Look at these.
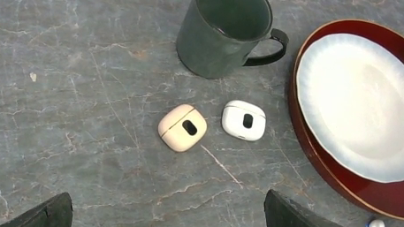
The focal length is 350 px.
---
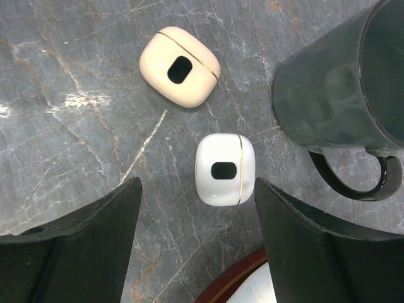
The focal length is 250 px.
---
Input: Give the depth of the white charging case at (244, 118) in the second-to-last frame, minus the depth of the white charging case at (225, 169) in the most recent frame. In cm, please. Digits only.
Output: 23.3
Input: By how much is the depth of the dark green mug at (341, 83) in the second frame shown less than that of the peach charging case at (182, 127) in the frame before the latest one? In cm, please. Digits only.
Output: 24.2
